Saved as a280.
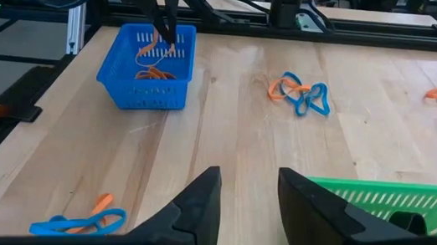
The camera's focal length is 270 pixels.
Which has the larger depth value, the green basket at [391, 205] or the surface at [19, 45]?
the surface at [19, 45]
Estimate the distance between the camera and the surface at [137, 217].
about 25.9 centimeters
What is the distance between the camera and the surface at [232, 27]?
about 53.1 centimeters
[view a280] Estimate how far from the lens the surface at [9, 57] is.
about 187.0 centimeters
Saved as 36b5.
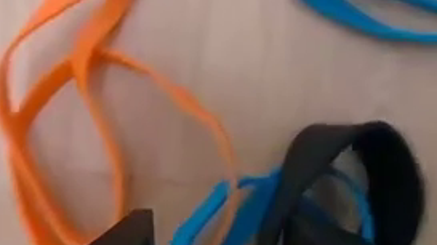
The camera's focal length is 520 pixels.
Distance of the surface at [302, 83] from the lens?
about 12.7 centimeters
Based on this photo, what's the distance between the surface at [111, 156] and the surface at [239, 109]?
about 3.3 centimeters
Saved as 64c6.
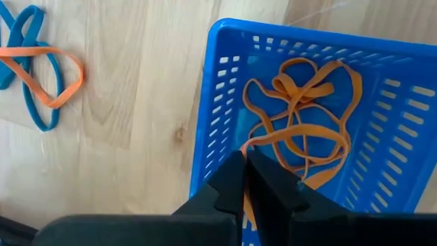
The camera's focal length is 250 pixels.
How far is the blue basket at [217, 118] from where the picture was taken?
about 14.5 centimeters
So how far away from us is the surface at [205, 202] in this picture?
about 6.2 centimeters
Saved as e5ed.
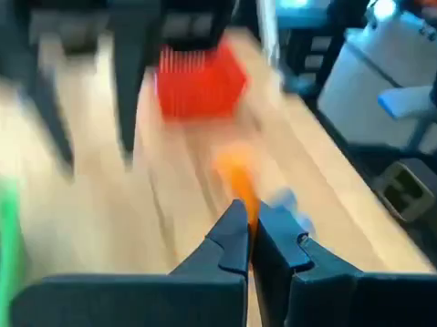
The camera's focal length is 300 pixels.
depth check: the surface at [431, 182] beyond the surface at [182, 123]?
no
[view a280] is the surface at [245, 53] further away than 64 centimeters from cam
no
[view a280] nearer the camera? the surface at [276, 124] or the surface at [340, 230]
the surface at [340, 230]
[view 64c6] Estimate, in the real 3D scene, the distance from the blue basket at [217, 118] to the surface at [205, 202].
about 8.6 centimeters
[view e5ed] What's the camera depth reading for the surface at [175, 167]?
about 31.4 centimeters
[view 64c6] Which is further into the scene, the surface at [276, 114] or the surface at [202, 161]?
the surface at [276, 114]
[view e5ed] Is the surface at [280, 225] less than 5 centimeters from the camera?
no
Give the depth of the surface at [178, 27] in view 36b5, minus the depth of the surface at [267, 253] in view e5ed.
5.0 centimeters
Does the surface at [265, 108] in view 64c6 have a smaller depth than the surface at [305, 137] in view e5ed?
yes
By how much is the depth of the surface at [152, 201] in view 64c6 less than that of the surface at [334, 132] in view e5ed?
16.8 centimeters
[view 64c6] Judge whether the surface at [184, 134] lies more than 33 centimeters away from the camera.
no
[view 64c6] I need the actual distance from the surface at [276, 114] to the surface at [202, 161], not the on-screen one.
about 6.8 centimeters
